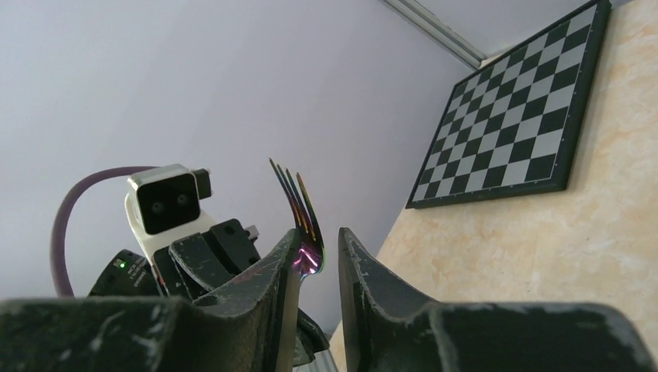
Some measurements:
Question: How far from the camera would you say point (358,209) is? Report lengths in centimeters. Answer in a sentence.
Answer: From where the picture was taken, point (358,209) is about 75.2 centimeters away.

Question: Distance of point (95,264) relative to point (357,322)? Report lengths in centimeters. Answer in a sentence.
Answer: The Euclidean distance from point (357,322) to point (95,264) measures 73.4 centimeters.

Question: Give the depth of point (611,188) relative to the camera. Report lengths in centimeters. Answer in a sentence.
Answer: The camera is separated from point (611,188) by 34.2 centimeters.

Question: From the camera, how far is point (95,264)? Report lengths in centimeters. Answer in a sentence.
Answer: Relative to the camera, point (95,264) sits at a depth of 64.0 centimeters.

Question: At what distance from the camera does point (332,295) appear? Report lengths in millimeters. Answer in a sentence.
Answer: The camera sees point (332,295) at a depth of 761 millimeters.

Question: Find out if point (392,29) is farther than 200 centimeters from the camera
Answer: No.

